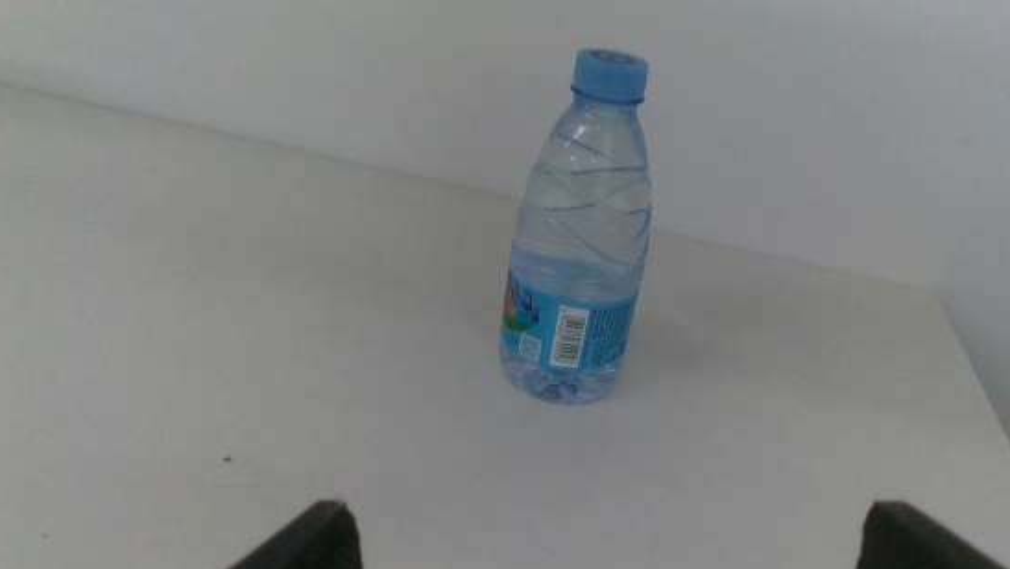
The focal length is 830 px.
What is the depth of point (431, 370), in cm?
42.6
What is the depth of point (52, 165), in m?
0.56
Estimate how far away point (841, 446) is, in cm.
43.1
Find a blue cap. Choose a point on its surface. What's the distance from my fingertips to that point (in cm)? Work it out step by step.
Where the fingertips would meet: at (609, 562), depth ~ 11.9 cm
Blue cap: at (610, 71), depth ~ 35.0 cm
Forward = object depth - fingertip depth = 35.0 - 11.9 = 23.1 cm
Right of the fingertips ~ 1.5 cm
Down from the fingertips ~ -14.3 cm
Straight-line distance = sqrt(forward**2 + right**2 + down**2) = sqrt(23.1**2 + 1.5**2 + (-14.3)**2) = 27.2 cm
